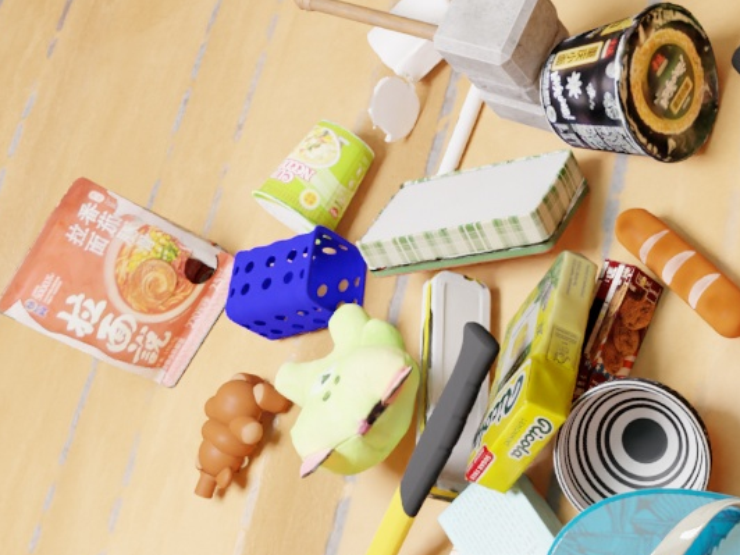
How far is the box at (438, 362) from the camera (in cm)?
113.8
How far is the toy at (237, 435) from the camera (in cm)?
128.5
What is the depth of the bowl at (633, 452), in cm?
99.8
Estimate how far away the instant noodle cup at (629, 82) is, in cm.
113.0
